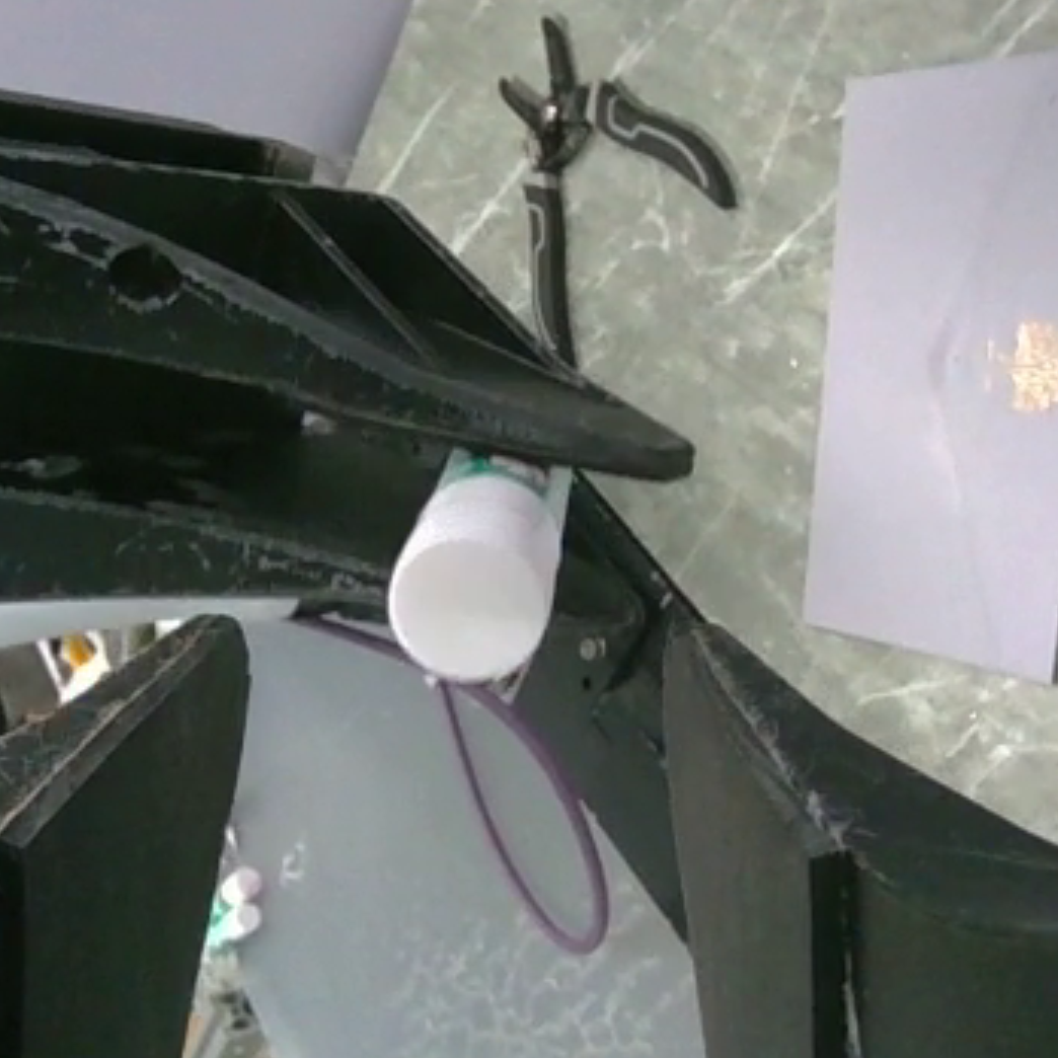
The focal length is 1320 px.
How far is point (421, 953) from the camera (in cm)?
75.9
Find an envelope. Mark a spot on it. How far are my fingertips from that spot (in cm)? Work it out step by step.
Where the fingertips would meet: pixel (456, 643), depth: about 14.9 cm
Envelope: pixel (971, 211), depth: about 48.1 cm
Forward = object depth - fingertip depth = 48.1 - 14.9 = 33.2 cm
Right of the fingertips: about 17.5 cm
Down from the fingertips: about -11.6 cm
Distance = sqrt(forward^2 + right^2 + down^2) = sqrt(33.2^2 + 17.5^2 + (-11.6)^2) = 39.3 cm
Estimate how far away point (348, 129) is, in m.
0.82
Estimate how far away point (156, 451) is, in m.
0.20
